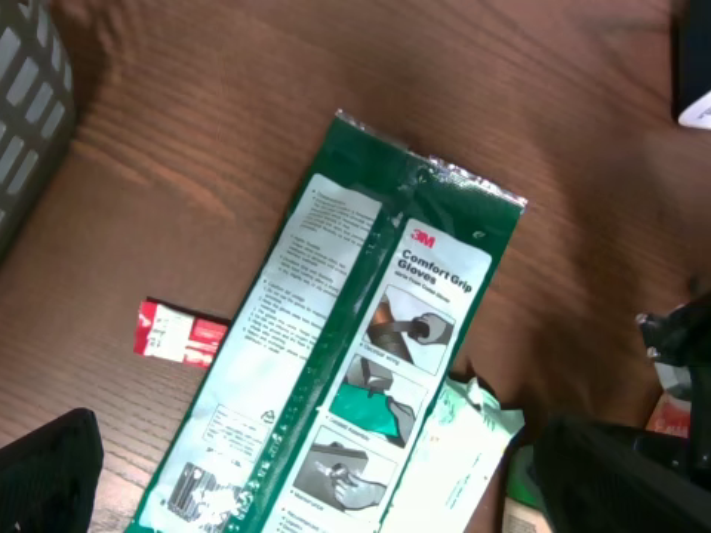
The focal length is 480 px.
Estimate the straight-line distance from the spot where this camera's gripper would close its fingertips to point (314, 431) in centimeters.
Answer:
20.1

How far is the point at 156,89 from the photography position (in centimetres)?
31.6

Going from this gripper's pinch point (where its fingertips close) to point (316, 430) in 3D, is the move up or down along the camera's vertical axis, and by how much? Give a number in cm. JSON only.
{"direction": "down", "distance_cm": 6.3}

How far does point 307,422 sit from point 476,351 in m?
0.129

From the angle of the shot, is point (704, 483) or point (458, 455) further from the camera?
point (458, 455)

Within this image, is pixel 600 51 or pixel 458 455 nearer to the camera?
pixel 458 455

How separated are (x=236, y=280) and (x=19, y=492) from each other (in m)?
0.246

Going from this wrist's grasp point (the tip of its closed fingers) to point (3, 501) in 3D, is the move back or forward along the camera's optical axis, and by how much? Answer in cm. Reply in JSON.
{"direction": "back", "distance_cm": 3.0}

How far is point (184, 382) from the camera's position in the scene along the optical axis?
0.297 m

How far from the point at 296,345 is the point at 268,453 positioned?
0.215ft

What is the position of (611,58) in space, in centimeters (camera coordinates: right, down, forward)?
(20.0, -16.4, 39.3)

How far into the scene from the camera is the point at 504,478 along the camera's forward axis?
0.333 meters

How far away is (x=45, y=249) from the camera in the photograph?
0.949 feet

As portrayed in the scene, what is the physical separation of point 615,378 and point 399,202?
20.4 cm

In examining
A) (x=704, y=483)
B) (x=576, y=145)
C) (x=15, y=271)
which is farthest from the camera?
(x=576, y=145)

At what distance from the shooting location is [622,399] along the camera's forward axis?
0.358m

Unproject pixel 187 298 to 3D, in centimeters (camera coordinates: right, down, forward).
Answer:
(-10.9, 2.1, 30.4)

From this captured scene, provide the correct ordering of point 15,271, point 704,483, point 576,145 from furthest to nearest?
point 576,145 > point 15,271 > point 704,483

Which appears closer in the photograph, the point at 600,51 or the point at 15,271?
the point at 15,271

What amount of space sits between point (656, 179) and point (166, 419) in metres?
0.397

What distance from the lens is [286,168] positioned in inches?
12.89

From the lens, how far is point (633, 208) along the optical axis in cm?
38.0

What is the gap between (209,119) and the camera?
0.321 meters

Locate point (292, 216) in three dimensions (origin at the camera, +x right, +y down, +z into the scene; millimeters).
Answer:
(-41, -32, 310)

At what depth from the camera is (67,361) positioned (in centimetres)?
28.4

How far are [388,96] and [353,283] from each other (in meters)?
0.144

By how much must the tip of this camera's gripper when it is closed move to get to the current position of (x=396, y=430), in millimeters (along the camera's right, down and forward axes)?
(33, 63, 194)
